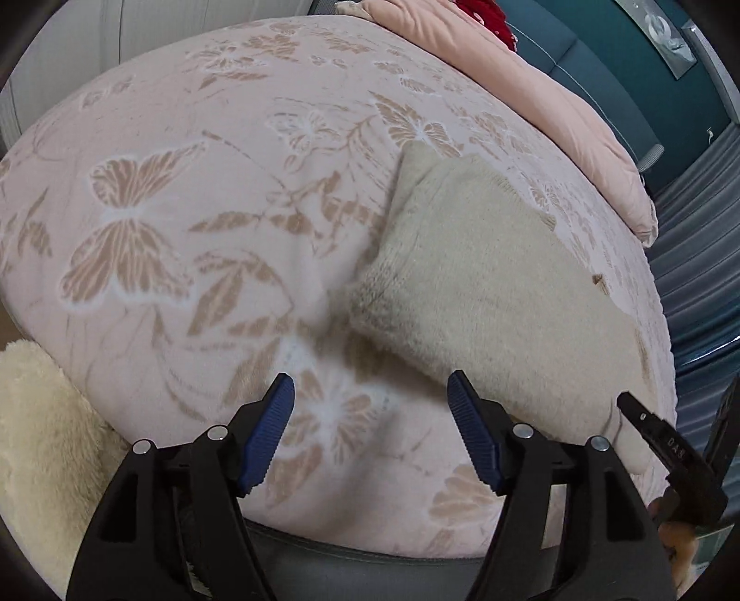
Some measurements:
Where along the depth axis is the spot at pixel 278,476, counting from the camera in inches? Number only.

4.4

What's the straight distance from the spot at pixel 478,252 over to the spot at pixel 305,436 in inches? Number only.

6.1

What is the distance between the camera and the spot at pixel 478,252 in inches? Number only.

7.2

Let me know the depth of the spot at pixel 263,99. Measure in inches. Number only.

8.1

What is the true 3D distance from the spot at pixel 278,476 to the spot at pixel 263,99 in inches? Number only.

11.6

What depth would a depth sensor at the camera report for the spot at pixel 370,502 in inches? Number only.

4.9

